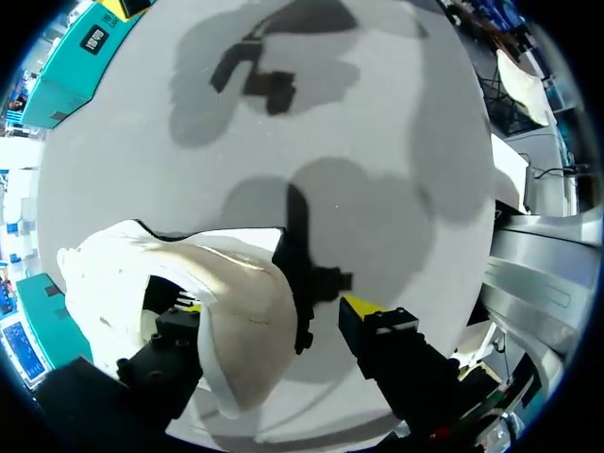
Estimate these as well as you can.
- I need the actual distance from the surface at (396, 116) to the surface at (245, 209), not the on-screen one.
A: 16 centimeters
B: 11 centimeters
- A: 16 centimeters
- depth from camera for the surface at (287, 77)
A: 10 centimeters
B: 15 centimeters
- B: 15 centimeters
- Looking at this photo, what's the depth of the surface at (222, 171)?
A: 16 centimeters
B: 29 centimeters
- A: 16 centimeters
